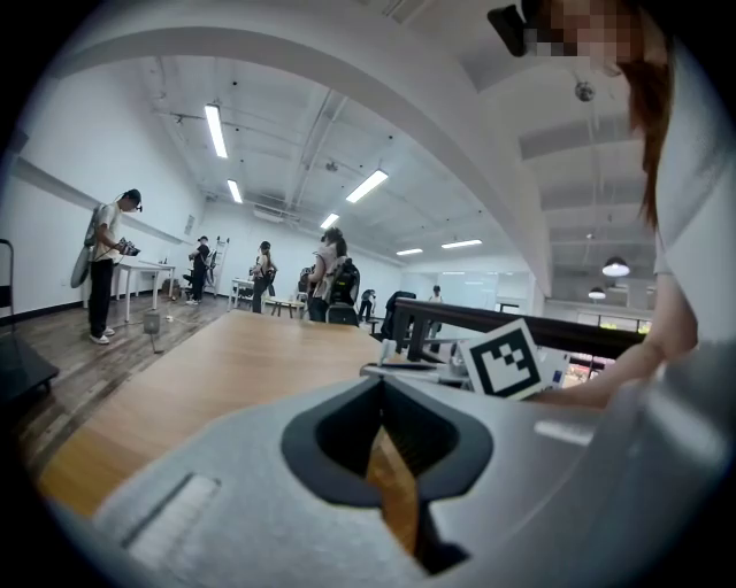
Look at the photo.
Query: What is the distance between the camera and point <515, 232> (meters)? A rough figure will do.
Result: 1.68 meters
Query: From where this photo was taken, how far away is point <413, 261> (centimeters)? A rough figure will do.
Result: 523 centimeters
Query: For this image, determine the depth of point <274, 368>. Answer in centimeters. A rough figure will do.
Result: 38 centimeters
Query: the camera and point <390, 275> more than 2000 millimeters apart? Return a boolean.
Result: true
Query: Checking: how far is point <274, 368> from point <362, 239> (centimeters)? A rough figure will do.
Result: 526 centimeters
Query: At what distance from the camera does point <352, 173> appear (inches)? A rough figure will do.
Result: 124 inches
